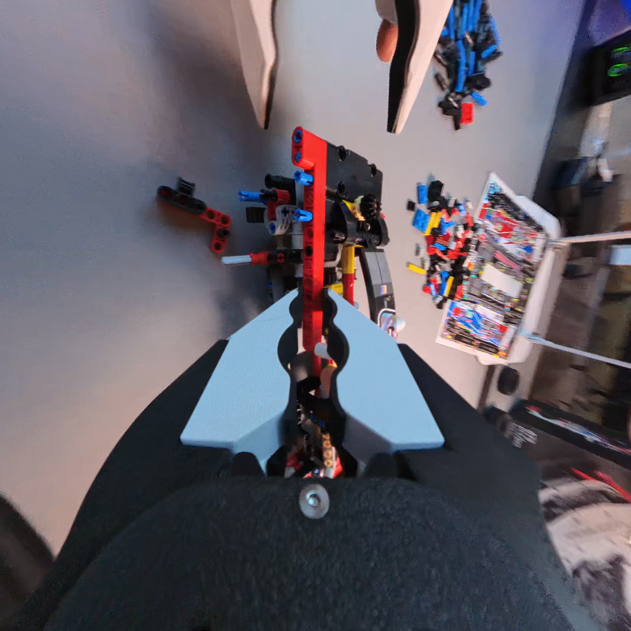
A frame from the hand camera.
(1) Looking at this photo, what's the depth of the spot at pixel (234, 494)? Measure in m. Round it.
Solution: 0.05 m
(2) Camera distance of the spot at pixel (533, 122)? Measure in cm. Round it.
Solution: 33 cm
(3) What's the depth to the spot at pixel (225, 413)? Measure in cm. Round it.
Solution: 7 cm
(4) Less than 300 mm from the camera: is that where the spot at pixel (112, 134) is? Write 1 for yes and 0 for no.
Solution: 1
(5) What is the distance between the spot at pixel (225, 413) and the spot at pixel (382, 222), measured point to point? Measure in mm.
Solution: 134 mm
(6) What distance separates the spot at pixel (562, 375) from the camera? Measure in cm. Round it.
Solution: 269 cm
